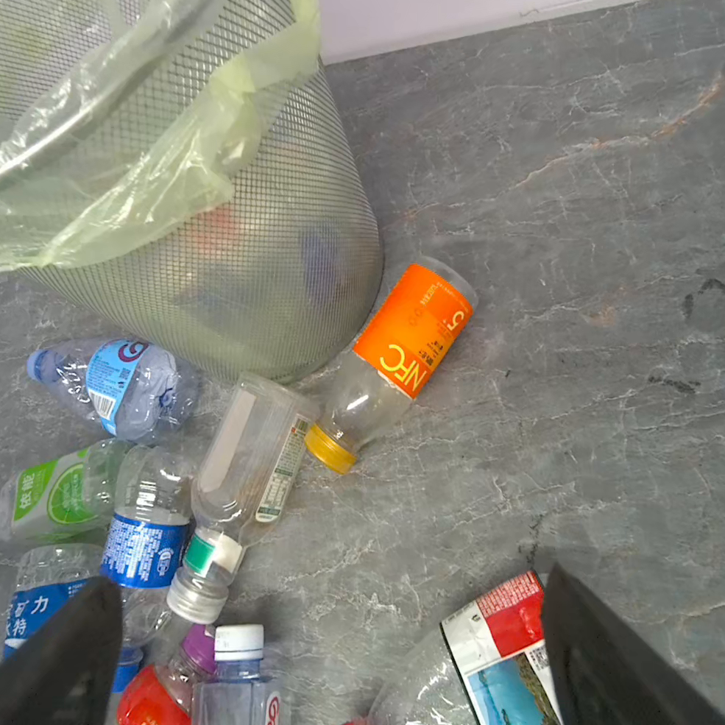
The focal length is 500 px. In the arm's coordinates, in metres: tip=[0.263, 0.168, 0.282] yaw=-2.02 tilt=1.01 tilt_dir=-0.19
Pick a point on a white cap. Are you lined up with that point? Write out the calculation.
White cap: at (237, 639)
Spot straight below the gripper: (476, 603)
Error right in the image: about -0.152 m
Error up in the image: about -0.019 m
Image right, in the arm's axes = (cos(yaw), sin(yaw)) = (cos(-2.02), sin(-2.02)) = (-0.434, -0.901)
Image up, in the arm's axes = (-sin(yaw), cos(yaw)) = (0.901, -0.434)
Move = error right * image right + error up * image up = -0.152 * (-0.434, -0.901) + (-0.019) * (0.901, -0.434) = (0.049, 0.145) m
Goal = tip + move = (0.263, 0.168) + (0.049, 0.145) = (0.312, 0.313) m
Distance to move = sqrt(0.049^2 + 0.145^2) = 0.153 m
Lined up (within 0.02 m)? 0.153 >= 0.02, so no
